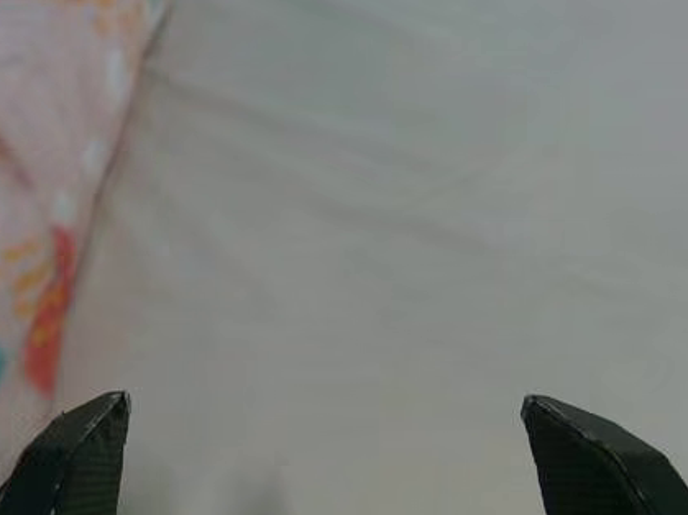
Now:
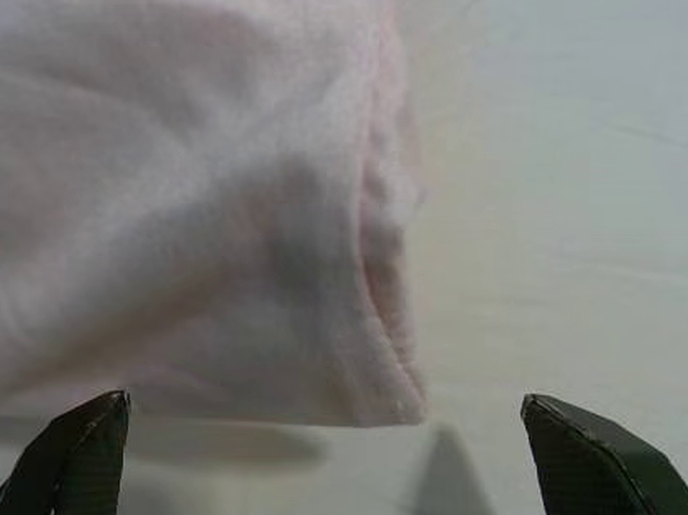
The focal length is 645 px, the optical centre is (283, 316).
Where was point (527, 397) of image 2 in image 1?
on the gripper
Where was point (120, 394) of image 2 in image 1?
on the gripper
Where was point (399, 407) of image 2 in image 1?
out of view
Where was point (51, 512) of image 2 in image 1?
on the gripper
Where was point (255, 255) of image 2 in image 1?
out of view
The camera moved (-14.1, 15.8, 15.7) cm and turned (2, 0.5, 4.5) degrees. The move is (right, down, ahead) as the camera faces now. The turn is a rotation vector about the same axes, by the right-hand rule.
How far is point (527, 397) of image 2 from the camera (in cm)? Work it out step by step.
Same point in image 1: it moves with the camera, so can't triangulate
Estimated depth ≈ 10.4 cm
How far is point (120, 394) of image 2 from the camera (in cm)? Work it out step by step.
Same point in image 1: it moves with the camera, so can't triangulate
Estimated depth ≈ 10.3 cm
